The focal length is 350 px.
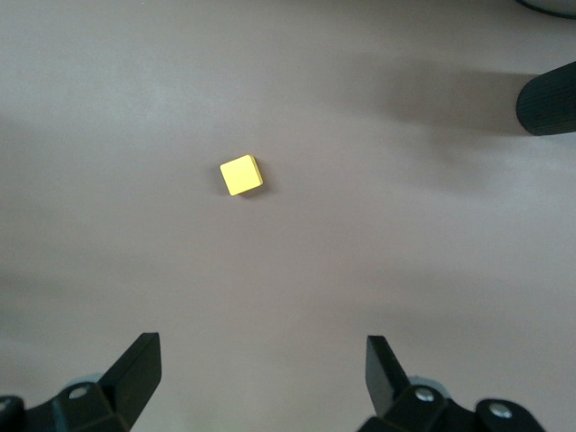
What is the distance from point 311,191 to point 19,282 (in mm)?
541

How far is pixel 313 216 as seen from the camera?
0.587 meters

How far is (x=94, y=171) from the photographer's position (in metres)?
0.587

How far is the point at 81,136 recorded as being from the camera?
0.580m

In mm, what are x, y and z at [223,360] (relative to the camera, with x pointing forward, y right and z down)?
(628, -116, 260)

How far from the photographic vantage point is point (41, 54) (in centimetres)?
56.3

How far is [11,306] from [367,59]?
74.8 cm

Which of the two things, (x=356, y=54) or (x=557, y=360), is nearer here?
(x=356, y=54)

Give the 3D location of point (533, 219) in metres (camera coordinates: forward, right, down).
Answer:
(0.577, 0.409, 0.005)

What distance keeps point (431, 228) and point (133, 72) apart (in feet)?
1.804

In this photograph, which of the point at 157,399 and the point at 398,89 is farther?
the point at 157,399

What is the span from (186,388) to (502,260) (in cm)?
60.1

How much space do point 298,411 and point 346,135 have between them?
0.498 m

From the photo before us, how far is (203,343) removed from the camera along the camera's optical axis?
625 millimetres

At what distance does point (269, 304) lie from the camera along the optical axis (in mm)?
611

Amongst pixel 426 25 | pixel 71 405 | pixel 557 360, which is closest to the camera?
pixel 71 405

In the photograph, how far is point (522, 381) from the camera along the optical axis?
0.616 meters

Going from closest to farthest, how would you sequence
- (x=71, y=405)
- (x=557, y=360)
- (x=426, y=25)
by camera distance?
(x=71, y=405)
(x=426, y=25)
(x=557, y=360)

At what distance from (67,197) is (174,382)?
378mm

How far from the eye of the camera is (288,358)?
62.4 cm

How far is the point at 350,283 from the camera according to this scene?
601 millimetres

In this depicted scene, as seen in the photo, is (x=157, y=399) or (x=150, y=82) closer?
(x=150, y=82)

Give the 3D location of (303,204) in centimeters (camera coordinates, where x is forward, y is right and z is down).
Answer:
(58.5, 2.6, -1.9)
